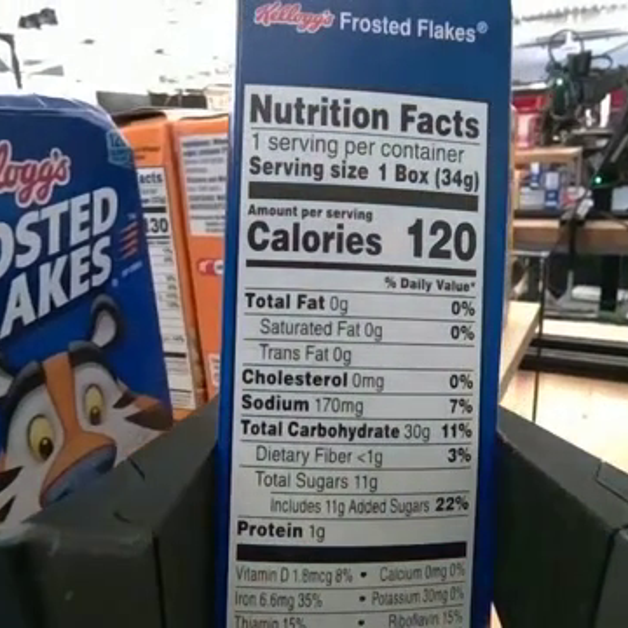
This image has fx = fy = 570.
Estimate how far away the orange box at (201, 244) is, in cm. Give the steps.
Actual size ≈ 8.8 cm
Edge pixels: (201, 112), (201, 353)
Apparent size = 353 - 112 = 241 px
Depth = focal length * actual size / apparent size = 570 * 8.8 / 241 = 20.8 cm
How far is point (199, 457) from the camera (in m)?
0.08
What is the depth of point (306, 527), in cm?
7.7
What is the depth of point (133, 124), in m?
0.21
